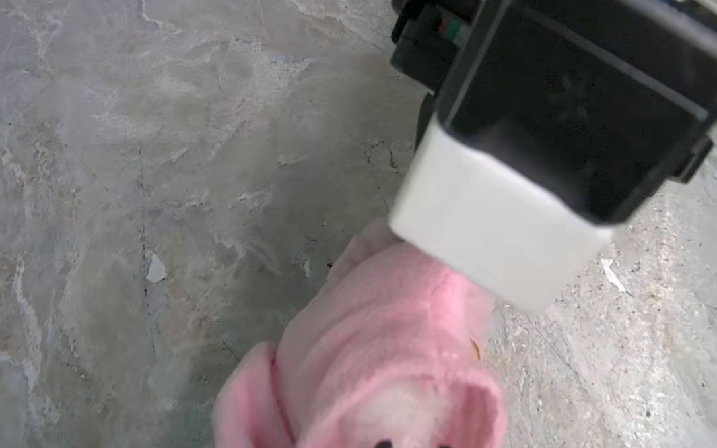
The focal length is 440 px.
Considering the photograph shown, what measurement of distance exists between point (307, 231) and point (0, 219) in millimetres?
250

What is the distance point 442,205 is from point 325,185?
0.27 m

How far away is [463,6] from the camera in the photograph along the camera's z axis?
122mm

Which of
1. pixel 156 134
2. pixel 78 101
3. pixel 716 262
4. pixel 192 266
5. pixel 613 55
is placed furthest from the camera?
pixel 78 101

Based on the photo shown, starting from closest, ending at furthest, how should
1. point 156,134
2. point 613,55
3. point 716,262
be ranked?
point 613,55, point 716,262, point 156,134

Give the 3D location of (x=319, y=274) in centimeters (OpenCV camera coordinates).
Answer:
(-2.5, 3.3, 31.6)

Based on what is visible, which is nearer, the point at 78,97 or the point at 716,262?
the point at 716,262

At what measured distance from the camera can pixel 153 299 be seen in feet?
1.11

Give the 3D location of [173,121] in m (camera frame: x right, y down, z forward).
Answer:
(-0.145, -0.077, 0.375)

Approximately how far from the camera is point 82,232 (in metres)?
0.36

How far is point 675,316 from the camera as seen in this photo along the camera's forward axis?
0.850 ft

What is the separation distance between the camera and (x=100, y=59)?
1.343 feet

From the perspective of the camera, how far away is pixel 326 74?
14.10 inches

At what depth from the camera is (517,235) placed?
0.06 m

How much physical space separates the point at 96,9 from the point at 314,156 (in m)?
0.26

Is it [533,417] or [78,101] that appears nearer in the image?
[533,417]

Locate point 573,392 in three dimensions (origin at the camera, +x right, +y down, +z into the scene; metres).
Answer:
(0.133, 0.097, 0.262)

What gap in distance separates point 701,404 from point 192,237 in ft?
1.15

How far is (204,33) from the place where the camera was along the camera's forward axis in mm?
394

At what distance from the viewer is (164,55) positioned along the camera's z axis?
1.299ft

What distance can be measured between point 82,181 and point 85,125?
48 millimetres

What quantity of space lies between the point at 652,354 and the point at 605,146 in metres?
0.27

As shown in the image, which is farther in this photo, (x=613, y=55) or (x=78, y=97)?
(x=78, y=97)
